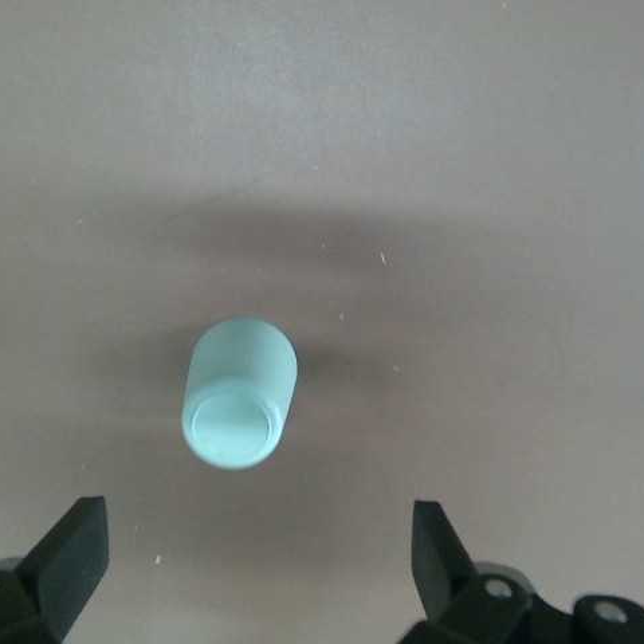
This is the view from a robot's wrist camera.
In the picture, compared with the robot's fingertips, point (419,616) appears lower.
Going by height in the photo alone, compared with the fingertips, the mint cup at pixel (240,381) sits higher.
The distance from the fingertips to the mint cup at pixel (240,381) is 12.7 cm.
